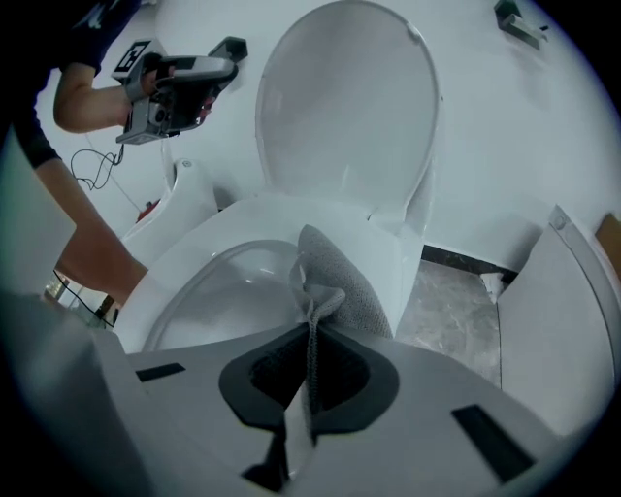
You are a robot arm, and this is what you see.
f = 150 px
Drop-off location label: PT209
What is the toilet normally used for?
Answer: It is normally used for getting rid of human waste, which is flushed away with water.
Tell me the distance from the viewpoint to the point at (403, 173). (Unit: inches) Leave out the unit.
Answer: 7.5
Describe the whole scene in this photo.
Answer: A gripper is holding a grey cloth over a white toilet with its lid raised, in a room with pale walls. On the left, a person's arms are visible, and one hand is holding a grey and black device with a cable. A patch of grey floor shows on the right.
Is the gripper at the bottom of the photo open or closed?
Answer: It is closed on the thing it is holding.
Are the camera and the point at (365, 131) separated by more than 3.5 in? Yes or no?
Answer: Yes.
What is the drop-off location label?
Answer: PT209
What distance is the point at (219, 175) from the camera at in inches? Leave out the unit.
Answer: 34.5
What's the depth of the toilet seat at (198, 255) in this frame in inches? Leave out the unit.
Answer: 8.8
